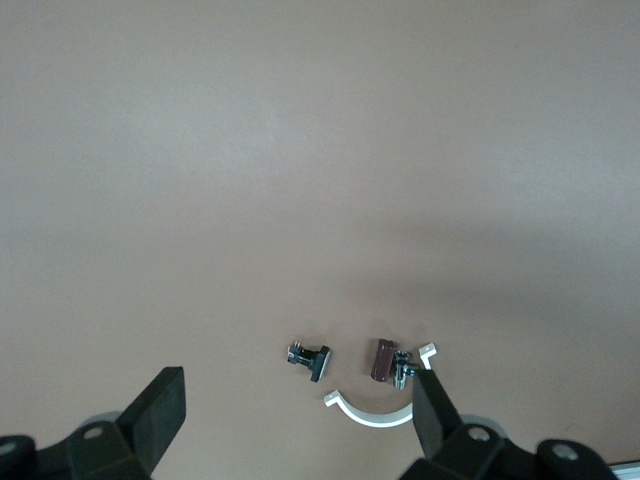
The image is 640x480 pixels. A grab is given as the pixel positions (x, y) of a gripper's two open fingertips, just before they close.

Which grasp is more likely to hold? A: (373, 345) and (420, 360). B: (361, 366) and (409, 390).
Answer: B

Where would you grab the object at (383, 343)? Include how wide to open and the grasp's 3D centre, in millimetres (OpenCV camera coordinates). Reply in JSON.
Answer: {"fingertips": [[387, 385], [398, 339]], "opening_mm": 80, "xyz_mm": [113, 192, 626]}

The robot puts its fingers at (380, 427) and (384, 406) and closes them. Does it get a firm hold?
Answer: Yes

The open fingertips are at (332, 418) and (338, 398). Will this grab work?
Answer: No

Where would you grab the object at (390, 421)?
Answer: [[367, 427], [372, 406]]

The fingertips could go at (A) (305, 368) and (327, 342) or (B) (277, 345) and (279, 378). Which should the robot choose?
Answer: A

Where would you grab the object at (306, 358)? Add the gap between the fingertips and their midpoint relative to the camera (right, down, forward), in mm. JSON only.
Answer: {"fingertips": [[316, 386], [319, 335]], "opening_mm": 90, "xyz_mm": [-8, 192, 633]}

